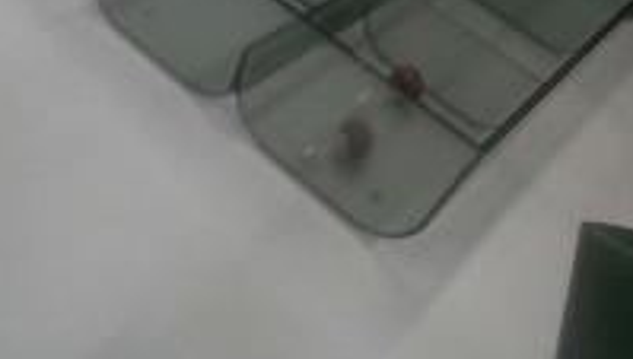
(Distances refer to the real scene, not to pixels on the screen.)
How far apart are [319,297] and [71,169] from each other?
0.227 feet

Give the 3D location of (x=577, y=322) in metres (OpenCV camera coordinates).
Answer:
(0.031, 0.018, 0.091)

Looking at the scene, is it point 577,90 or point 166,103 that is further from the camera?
point 577,90

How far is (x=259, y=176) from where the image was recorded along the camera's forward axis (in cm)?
18.6

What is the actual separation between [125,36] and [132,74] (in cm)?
1.6

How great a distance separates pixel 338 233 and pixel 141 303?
56 millimetres

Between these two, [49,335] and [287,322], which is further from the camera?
[287,322]

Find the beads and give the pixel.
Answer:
(408, 81)

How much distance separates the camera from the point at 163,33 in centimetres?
19.1

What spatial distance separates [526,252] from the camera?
19.9cm

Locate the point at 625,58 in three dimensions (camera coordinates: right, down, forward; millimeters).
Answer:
(109, -43, 275)

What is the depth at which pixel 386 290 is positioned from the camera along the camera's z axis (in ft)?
0.577

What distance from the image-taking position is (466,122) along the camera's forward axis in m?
0.220

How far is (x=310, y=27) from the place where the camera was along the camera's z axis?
0.158m

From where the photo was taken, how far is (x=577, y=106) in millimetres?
248

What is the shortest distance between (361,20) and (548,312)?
0.104m

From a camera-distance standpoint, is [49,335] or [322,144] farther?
[322,144]

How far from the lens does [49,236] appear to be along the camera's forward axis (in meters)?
0.154
